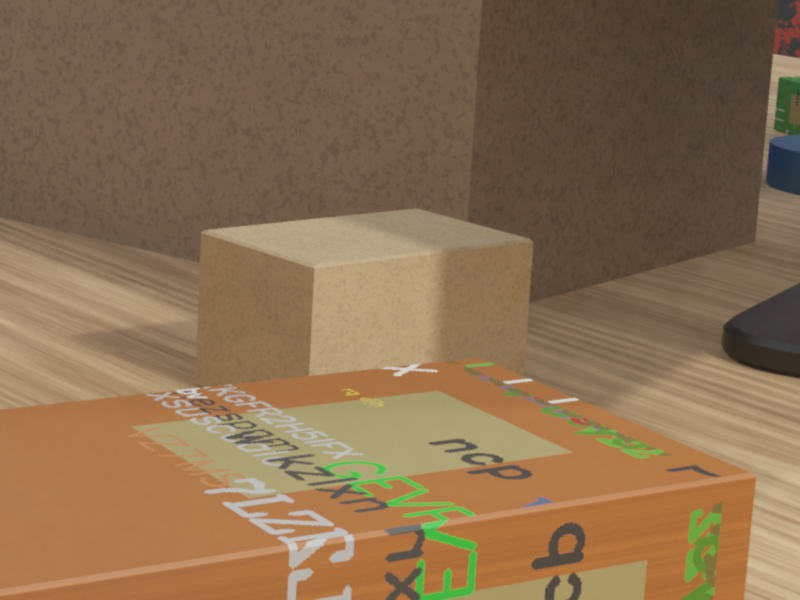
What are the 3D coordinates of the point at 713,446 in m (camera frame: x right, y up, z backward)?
(0.082, -0.038, -0.569)

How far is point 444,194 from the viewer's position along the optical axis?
0.686m

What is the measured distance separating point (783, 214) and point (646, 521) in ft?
1.700

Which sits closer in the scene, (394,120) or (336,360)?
(336,360)

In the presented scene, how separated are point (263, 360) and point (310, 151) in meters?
0.159

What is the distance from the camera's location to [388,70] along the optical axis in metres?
0.692

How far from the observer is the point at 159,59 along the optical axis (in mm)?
750

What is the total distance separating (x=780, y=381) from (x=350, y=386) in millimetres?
210

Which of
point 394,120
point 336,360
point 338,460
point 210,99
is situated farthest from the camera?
point 210,99

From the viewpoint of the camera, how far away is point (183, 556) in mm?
359

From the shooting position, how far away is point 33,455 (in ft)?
1.337

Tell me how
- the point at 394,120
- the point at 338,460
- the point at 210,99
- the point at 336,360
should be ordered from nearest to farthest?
1. the point at 338,460
2. the point at 336,360
3. the point at 394,120
4. the point at 210,99

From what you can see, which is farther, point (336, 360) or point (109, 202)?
point (109, 202)

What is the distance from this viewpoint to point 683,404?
1.993 feet

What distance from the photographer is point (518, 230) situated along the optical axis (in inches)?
27.84

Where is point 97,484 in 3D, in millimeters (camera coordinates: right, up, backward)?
(-55, -33, -393)

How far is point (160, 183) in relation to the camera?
75.8 centimetres

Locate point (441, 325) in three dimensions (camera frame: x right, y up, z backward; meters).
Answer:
(0.011, -0.007, -0.584)

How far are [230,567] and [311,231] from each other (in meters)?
0.240

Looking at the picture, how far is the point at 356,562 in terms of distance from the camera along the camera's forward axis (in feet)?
1.231

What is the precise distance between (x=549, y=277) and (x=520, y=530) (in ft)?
1.112

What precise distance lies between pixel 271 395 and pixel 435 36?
24.7 centimetres

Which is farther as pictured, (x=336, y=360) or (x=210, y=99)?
(x=210, y=99)
